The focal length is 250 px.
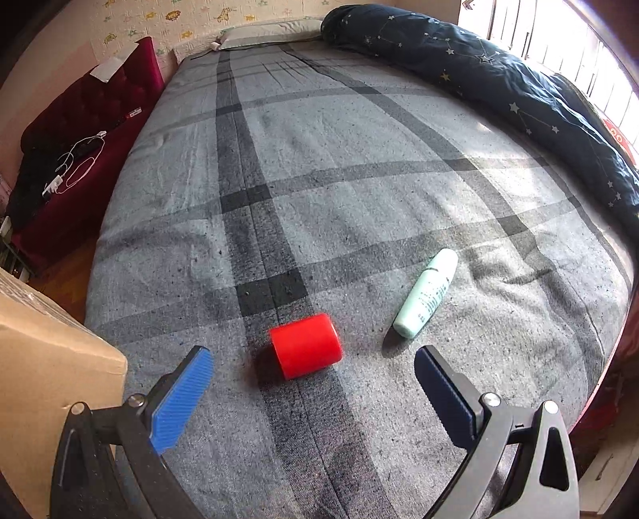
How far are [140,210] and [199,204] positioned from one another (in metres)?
0.092

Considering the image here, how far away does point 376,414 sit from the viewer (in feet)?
0.460

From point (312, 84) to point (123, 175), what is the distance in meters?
0.449

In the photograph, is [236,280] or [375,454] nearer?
[375,454]

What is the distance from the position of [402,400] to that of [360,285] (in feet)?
0.308

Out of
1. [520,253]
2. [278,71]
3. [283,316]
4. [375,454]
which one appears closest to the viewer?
[375,454]

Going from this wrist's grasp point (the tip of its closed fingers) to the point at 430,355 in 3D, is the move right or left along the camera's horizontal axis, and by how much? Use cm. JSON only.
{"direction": "right", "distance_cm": 4.8}

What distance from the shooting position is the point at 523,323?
0.162m

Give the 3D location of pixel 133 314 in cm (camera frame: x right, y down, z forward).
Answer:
(-16.7, 3.4, 17.8)

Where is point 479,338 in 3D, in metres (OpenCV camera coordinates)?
(0.134, 0.050, 0.163)

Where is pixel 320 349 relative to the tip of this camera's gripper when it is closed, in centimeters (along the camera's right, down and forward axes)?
(0.2, 0.7, 1.4)

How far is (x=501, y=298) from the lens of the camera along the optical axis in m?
0.182

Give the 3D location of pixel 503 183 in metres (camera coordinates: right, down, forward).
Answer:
(0.279, -0.139, 0.265)

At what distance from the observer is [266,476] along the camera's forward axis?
0.115m

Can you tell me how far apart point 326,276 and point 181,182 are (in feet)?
0.744

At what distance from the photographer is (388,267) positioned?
0.199 m

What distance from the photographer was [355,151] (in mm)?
285

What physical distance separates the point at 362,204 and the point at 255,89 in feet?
1.524

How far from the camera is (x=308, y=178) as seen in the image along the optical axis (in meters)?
0.256

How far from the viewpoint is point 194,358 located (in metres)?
0.095

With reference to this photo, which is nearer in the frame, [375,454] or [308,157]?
[375,454]

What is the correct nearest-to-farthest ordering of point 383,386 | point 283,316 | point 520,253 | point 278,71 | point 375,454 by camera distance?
point 375,454
point 383,386
point 283,316
point 520,253
point 278,71

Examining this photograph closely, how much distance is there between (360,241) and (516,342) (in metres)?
0.172

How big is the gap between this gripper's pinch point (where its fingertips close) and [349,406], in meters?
0.055

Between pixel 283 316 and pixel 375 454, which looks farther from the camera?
pixel 283 316

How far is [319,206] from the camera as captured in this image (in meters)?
0.234

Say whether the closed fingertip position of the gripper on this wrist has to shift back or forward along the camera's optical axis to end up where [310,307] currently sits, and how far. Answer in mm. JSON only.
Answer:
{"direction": "forward", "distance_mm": 53}
